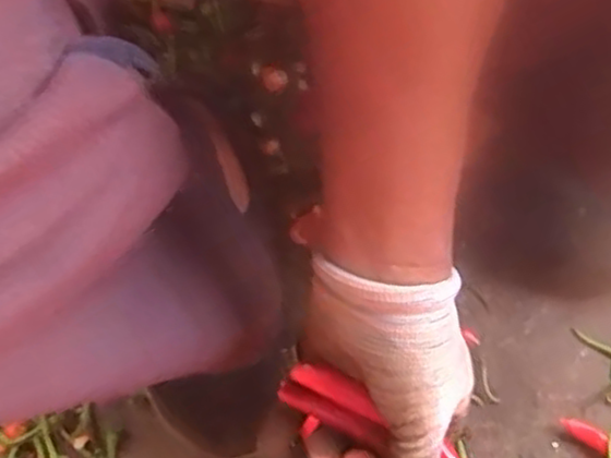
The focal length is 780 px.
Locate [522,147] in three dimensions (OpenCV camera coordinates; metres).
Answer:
(0.138, -0.052, 0.489)

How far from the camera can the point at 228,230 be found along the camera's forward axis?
0.45 m

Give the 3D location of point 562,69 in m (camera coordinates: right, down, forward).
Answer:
(0.148, -0.093, 0.440)

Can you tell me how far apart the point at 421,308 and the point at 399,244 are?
0.03 metres

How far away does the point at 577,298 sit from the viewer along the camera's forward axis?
514 mm

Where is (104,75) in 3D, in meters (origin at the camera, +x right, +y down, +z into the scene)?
(-0.054, -0.042, 0.240)

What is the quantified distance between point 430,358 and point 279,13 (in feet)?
0.98

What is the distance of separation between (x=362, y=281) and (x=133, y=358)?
3.95 inches

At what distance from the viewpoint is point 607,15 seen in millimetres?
401

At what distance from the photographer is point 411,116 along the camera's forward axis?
0.983 feet

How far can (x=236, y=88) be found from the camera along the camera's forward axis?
56.4cm

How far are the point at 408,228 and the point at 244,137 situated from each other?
253mm

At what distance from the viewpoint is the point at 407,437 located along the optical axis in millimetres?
357

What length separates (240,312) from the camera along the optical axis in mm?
413

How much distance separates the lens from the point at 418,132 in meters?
0.30

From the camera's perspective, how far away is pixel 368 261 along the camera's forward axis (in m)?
0.34

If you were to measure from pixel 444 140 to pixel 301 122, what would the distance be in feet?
0.87
